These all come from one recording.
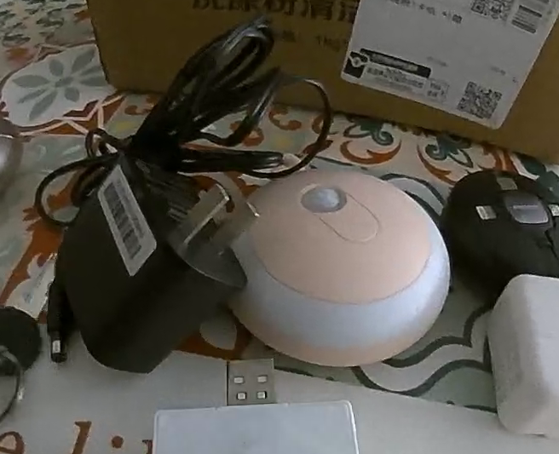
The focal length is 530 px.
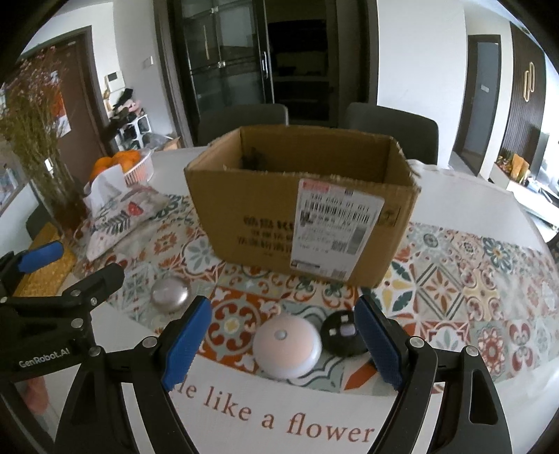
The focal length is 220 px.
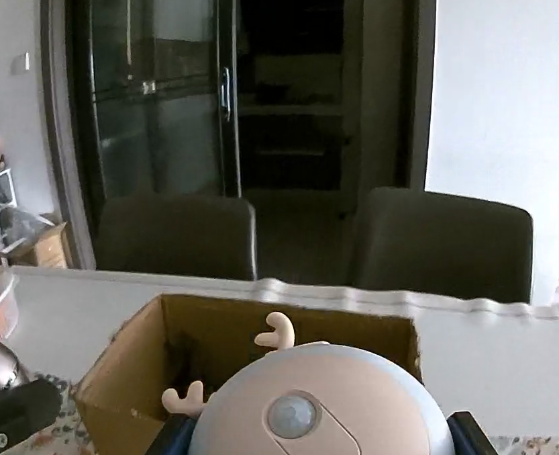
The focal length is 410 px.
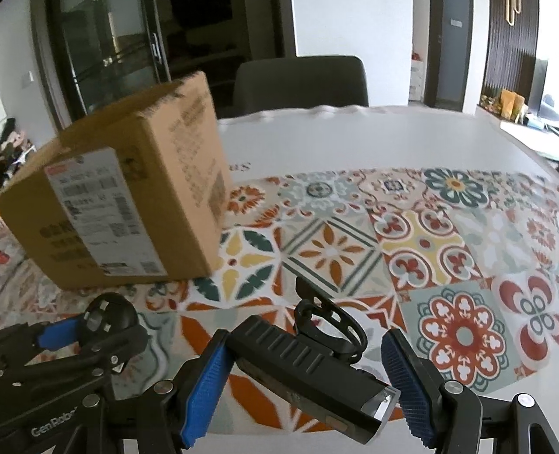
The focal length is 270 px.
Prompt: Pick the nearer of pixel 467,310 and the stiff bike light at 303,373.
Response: The stiff bike light at 303,373.

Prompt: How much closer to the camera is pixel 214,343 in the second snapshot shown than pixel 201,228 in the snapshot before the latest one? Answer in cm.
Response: 54.7 cm.

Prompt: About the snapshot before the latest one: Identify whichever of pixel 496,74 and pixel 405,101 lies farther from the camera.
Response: Pixel 405,101.

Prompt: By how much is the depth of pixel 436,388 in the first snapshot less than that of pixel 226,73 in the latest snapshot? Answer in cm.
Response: 263.6 cm.

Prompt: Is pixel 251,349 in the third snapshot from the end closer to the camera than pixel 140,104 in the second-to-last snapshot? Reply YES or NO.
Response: YES.

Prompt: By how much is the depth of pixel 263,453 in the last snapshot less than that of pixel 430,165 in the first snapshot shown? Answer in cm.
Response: 10.4 cm.

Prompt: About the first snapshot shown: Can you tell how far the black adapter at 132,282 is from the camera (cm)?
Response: 13.0 cm.

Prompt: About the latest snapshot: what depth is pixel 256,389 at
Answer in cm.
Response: 15.6 cm.

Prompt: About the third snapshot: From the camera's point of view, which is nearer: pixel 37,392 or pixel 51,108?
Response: Pixel 37,392.

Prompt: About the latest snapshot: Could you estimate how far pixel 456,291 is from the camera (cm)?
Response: 18.6 cm.

